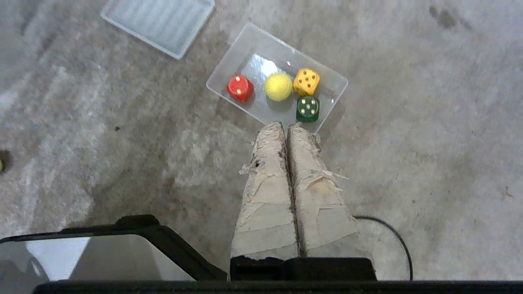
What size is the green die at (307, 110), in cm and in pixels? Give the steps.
Actual size ~ 5.8 cm
Edges: (307, 96), (307, 122)
Apparent size = 122 - 96 = 26 px
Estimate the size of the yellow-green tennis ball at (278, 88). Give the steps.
Actual size ~ 6.5 cm
Edges: (278, 72), (278, 101)
Apparent size = 101 - 72 = 29 px
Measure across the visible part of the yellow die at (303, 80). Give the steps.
Actual size ~ 5.3 cm
Edges: (295, 77), (316, 87)
Apparent size = sqrt((316 - 295)**2 + (87 - 77)**2) = 23 px
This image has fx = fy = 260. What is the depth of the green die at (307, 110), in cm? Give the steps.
Distance = focal length * actual size / apparent size = 260 * 5.8 / 26 = 58.0 cm
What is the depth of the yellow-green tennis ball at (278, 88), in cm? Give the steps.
Distance = focal length * actual size / apparent size = 260 * 6.5 / 29 = 58.3 cm
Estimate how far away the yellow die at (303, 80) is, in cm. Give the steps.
Distance = focal length * actual size / apparent size = 260 * 5.3 / 23 = 59.9 cm
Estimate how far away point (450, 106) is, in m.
0.611
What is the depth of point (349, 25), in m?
0.656
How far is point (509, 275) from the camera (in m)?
0.566
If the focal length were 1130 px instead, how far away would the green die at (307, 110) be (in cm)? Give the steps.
Distance = focal length * actual size / apparent size = 1130 * 5.8 / 26 = 252.1 cm
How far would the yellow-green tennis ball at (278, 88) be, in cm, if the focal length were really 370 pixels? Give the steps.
Distance = focal length * actual size / apparent size = 370 * 6.5 / 29 = 82.9 cm
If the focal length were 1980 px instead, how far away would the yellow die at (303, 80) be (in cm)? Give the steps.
Distance = focal length * actual size / apparent size = 1980 * 5.3 / 23 = 456.3 cm
